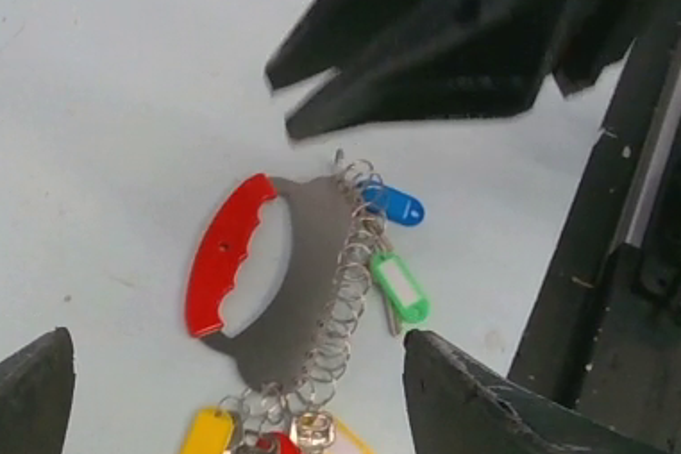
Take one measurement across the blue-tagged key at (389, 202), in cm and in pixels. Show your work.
Real span ~ 4.3 cm
Endpoints: (363, 189), (422, 219)
Span in the image = sqrt((422 - 363)**2 + (219 - 189)**2) = 66 px
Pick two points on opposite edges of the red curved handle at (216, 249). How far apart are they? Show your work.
Real span ~ 2.7 cm
Endpoints: (200, 243), (241, 260)
Span in the image = sqrt((241 - 200)**2 + (260 - 243)**2) = 44 px
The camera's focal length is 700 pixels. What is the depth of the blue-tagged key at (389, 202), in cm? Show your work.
Distance = focal length * real span / span in the image = 700 * 4.3 / 66 = 45.6 cm
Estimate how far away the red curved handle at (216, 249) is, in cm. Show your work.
Distance = focal length * real span / span in the image = 700 * 2.7 / 44 = 43.0 cm
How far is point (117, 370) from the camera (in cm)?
39.3
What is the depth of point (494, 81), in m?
0.22
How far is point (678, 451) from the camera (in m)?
0.41
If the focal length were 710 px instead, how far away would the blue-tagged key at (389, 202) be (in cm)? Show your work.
Distance = focal length * real span / span in the image = 710 * 4.3 / 66 = 46.3 cm
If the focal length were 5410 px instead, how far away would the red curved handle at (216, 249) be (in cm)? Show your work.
Distance = focal length * real span / span in the image = 5410 * 2.7 / 44 = 332.0 cm
